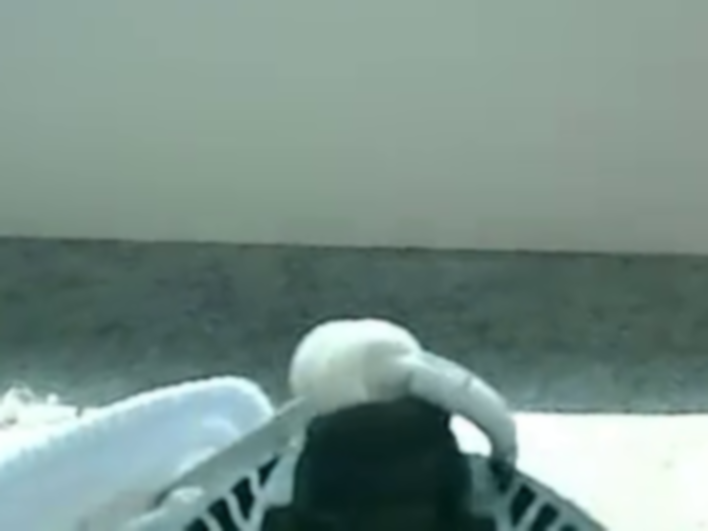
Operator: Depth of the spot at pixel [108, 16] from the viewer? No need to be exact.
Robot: 460 millimeters
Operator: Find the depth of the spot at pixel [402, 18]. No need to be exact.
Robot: 451 millimeters
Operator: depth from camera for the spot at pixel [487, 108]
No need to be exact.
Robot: 469 millimeters
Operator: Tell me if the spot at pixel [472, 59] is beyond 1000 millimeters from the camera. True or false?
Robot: false
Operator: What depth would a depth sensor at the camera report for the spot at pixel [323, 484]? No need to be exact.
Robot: 115 millimeters
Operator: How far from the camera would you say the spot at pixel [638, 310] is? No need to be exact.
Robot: 463 millimeters
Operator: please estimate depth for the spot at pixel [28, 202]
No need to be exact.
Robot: 508 millimeters
